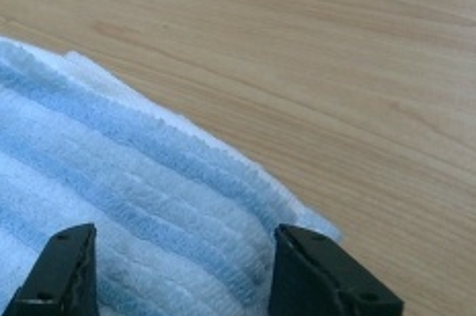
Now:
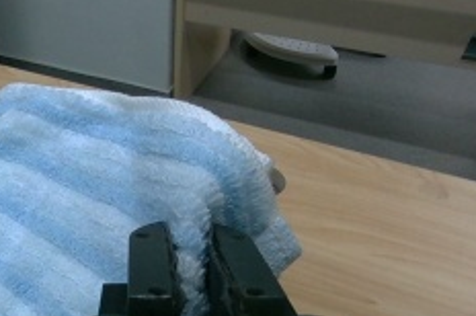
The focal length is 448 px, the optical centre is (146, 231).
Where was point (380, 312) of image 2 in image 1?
out of view
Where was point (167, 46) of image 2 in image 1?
out of view
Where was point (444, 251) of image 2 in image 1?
out of view
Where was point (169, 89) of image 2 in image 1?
out of view
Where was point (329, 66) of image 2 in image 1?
out of view
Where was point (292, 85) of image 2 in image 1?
out of view
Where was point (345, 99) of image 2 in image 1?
out of view
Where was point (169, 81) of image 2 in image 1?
out of view
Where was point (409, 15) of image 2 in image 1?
out of view
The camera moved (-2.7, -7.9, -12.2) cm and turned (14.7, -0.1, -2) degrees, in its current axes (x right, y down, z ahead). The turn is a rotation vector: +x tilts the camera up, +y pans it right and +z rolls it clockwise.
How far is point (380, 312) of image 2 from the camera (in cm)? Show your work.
Match in image 1: out of view, so can't triangulate
Depth by eye ≈ 30.3 cm
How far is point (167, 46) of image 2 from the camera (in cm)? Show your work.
Match in image 1: out of view, so can't triangulate
Depth by eye ≈ 145.0 cm
